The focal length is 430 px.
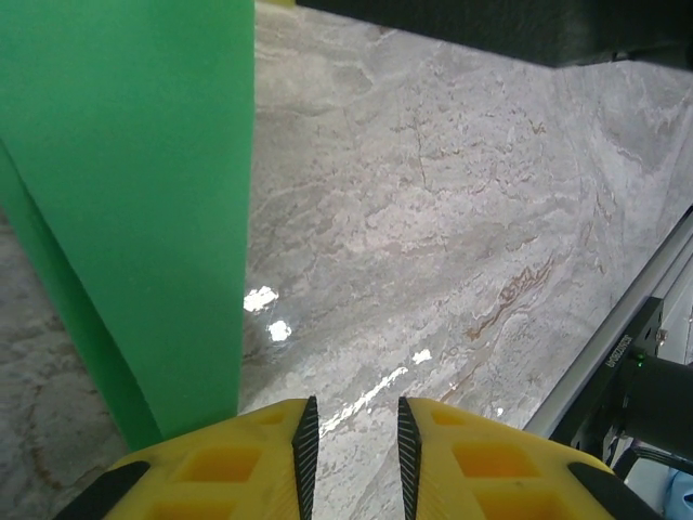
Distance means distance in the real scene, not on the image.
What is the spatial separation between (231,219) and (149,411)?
0.04m

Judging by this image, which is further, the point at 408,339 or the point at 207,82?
the point at 408,339

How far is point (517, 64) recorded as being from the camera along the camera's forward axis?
0.16 metres

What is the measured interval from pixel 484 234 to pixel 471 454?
106 millimetres

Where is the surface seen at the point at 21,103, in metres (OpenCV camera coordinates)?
(-0.049, -0.023, 0.062)

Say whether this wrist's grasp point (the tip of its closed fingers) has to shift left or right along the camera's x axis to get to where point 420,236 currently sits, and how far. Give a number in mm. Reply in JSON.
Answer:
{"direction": "right", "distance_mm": 20}

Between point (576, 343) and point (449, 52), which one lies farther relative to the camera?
point (576, 343)

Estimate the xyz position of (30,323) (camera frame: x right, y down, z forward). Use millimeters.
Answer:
(-52, 10, 68)

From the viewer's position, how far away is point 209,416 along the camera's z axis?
0.09 meters

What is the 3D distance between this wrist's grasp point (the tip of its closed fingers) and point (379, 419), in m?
0.05

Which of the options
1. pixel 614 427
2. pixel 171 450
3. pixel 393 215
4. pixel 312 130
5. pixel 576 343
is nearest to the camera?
pixel 171 450

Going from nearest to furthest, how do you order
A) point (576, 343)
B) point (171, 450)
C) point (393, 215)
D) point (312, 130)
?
point (171, 450) < point (312, 130) < point (393, 215) < point (576, 343)

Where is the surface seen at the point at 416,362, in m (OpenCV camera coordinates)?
(0.022, 0.034, 0.144)

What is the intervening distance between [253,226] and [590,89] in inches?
7.73

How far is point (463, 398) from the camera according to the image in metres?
0.17

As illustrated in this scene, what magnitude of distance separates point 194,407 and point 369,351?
0.06 metres

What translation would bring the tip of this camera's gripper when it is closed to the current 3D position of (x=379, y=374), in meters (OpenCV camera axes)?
(0.007, 0.000, 0.039)

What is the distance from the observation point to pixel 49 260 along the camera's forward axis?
68mm

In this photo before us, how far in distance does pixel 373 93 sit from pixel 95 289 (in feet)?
0.26

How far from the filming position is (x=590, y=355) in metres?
0.28

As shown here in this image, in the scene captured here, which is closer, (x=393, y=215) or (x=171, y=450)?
(x=171, y=450)

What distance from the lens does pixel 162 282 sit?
0.08m

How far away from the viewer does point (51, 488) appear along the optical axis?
0.244 feet

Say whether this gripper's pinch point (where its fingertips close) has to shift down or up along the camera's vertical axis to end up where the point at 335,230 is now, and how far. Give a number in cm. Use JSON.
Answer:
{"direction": "up", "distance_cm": 4.3}

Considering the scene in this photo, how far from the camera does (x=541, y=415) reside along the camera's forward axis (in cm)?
24.0

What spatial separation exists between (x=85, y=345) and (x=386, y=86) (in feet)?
0.30

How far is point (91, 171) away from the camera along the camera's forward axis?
0.228ft
